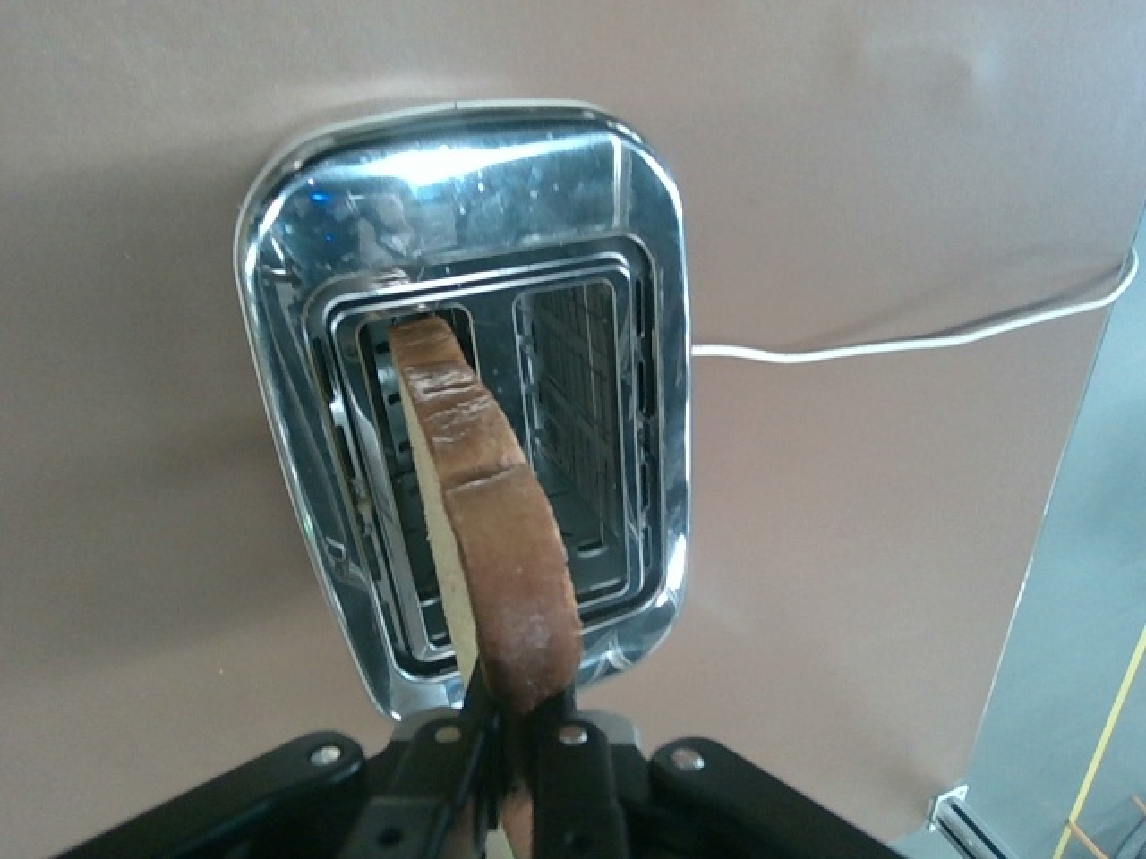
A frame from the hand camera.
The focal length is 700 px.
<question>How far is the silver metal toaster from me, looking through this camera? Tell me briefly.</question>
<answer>The z-distance from the camera to the silver metal toaster is 22.9cm.</answer>
